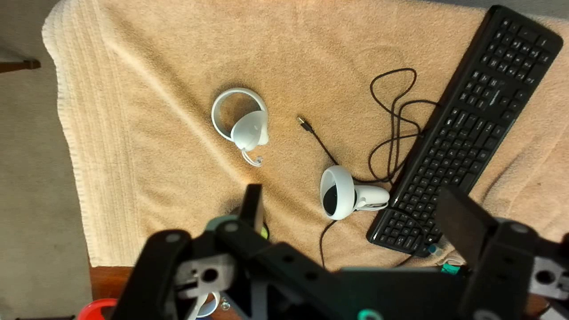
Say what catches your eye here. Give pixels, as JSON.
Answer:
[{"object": "ball", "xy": [265, 232]}]

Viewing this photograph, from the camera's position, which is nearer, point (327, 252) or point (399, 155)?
point (399, 155)

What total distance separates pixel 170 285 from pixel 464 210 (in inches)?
4.52

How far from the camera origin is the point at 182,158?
59.4cm

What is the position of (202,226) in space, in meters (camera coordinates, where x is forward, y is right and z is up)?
(0.643, -0.166, -0.129)

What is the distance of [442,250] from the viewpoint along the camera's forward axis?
0.636 m

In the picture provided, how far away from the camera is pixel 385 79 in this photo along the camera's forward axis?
1.799ft

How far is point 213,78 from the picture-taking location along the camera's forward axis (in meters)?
0.543

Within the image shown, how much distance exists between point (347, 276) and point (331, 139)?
19.64 inches

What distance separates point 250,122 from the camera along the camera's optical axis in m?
0.504

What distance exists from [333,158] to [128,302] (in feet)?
1.741

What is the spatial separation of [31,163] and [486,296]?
5.717ft

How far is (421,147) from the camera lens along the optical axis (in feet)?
1.876

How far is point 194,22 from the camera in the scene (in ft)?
1.685

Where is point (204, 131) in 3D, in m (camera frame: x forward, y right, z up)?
(0.573, -0.146, 0.052)

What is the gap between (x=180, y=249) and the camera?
0.101 meters

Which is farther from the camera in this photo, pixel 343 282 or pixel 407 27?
pixel 407 27

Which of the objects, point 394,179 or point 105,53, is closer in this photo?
point 105,53
